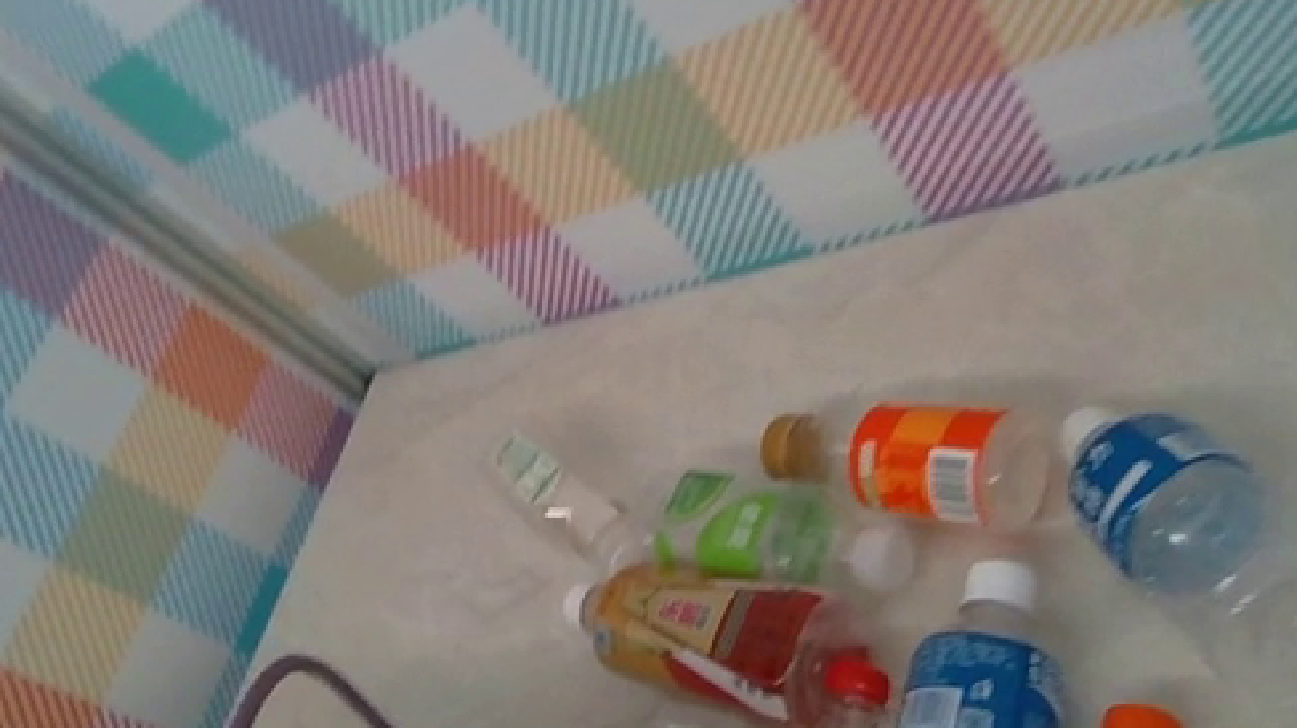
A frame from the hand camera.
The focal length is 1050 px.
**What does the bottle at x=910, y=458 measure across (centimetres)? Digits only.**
5.2

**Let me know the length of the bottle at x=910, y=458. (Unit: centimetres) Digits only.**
15.3

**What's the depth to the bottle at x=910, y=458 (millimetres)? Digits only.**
502

